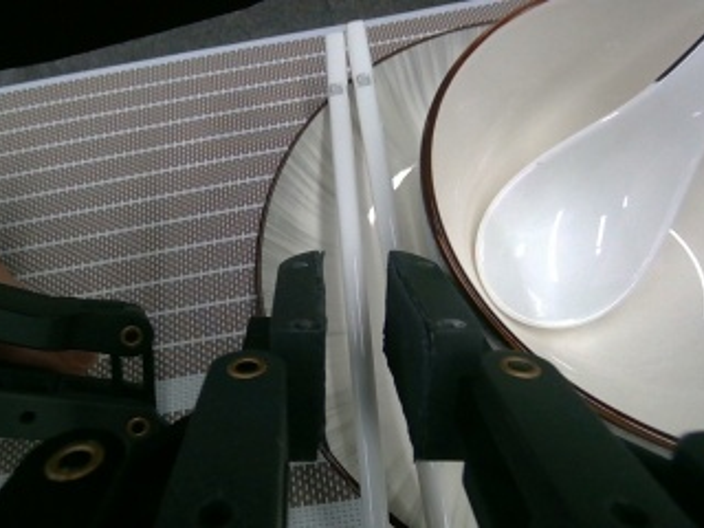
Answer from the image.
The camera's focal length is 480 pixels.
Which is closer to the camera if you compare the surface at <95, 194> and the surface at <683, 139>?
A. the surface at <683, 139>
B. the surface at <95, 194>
A.
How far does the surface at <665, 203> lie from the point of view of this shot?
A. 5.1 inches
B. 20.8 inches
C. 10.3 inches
A.
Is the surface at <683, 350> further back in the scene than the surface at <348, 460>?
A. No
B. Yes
B.
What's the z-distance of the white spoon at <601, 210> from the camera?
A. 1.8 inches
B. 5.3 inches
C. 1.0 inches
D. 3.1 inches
B.
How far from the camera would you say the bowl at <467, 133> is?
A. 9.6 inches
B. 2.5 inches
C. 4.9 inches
C.
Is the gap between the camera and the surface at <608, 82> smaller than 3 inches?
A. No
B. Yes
A.
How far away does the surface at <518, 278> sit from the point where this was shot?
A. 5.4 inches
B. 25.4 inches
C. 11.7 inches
A.
